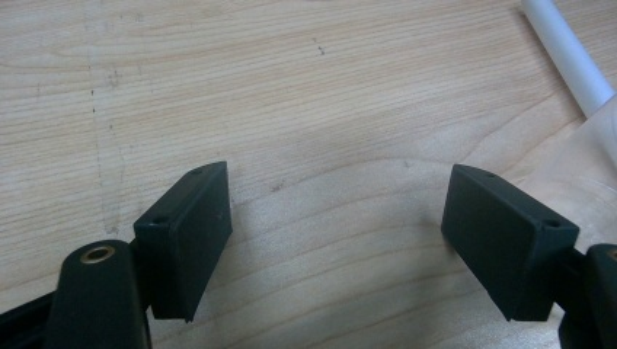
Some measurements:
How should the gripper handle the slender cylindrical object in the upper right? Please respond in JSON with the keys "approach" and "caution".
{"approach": "Align the jaws on either side of the cylinder, across its length, and close them gently.", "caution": "Avoid disturbing the translucent item beside it, and prevent the cylinder from rolling."}
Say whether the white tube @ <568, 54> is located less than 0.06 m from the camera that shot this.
Nope.
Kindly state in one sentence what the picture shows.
The picture shows the open jaws of a dark gripper above a pale wooden surface, with a white cylinder and a translucent item at the right.
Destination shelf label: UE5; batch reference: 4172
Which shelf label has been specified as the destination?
Shelf label UE5.
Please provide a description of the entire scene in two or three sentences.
The view looks down on a light wood-grain surface marked with a few small dark specks and scuffs. Two dark gripper jaws extend from the lower left and lower right, with an open gap between them. A white cylindrical object and a translucent, pale item are partly visible along the right side.
